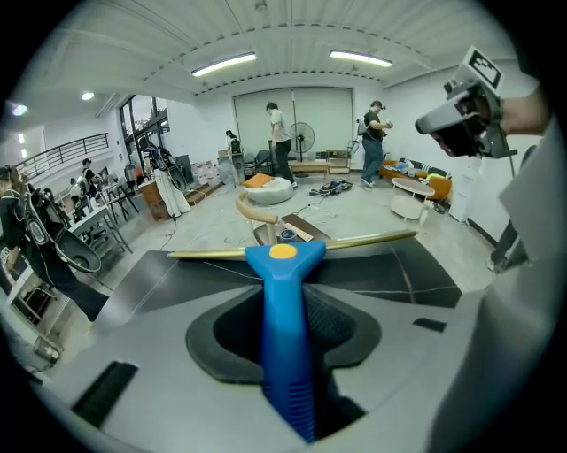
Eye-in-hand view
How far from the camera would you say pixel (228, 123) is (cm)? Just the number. 325
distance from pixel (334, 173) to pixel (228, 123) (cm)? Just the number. 348
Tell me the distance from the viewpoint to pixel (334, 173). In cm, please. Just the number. 361
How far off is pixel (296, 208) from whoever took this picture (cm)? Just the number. 195
